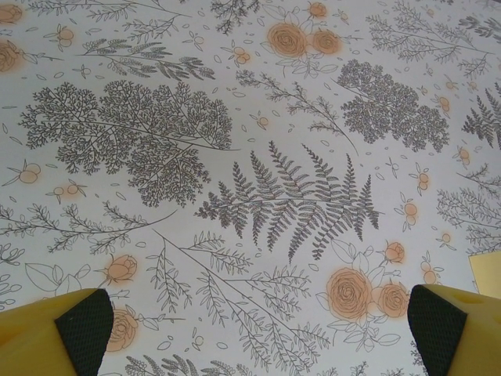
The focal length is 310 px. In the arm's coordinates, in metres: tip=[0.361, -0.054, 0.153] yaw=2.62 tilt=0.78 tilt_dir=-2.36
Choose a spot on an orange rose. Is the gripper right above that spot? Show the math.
Orange rose: at (348, 287)
Going straight down, the gripper lands at: (210, 289)
Gap right in the picture ~ 0.111 m
Gap up in the picture ~ -0.001 m
Picture right, in the arm's axes = (cos(yaw), sin(yaw)) = (cos(2.62), sin(2.62)) = (-0.867, 0.498)
Picture up, in the arm's axes = (-sin(yaw), cos(yaw)) = (-0.498, -0.867)
Move = gap right * picture right + gap up * picture up = 0.111 * (-0.867, 0.498) + (-0.001) * (-0.498, -0.867) = (-0.096, 0.056) m
Target = tip + move = (0.361, -0.054) + (-0.096, 0.056) = (0.265, 0.002) m
Length of the move = sqrt((-0.096)**2 + 0.056**2) = 0.111 m
Lined up (within 0.02 m)? 0.111 >= 0.02, so no
